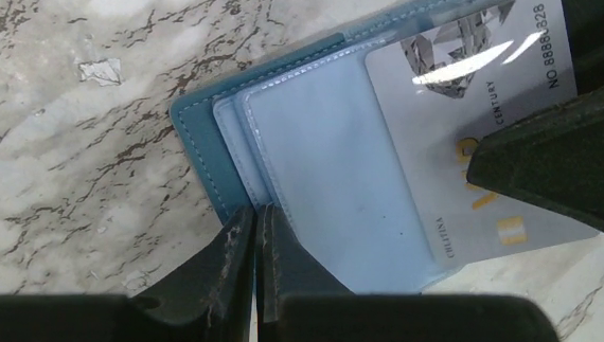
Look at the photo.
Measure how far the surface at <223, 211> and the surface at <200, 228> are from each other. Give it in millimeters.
10 mm

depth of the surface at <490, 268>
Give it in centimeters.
19.3 cm

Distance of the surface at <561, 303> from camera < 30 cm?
yes

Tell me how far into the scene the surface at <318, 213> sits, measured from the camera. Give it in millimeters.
157 mm

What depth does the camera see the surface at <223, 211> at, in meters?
0.150 m

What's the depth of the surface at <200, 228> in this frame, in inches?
6.0 in

